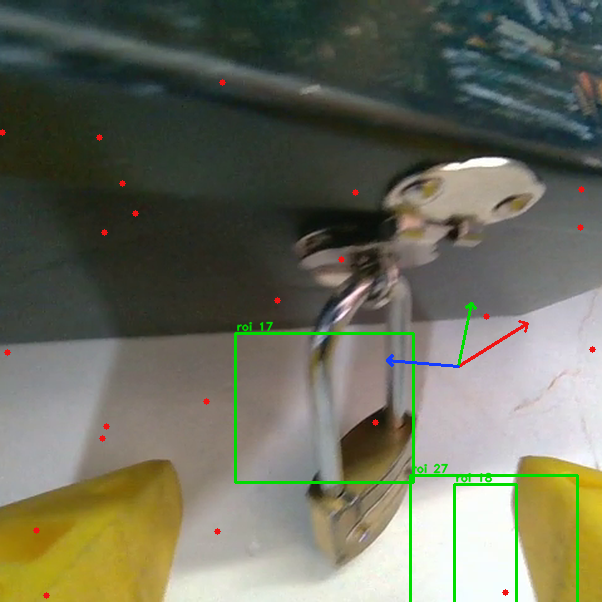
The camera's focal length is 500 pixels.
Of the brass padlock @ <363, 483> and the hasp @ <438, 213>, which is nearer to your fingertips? the brass padlock
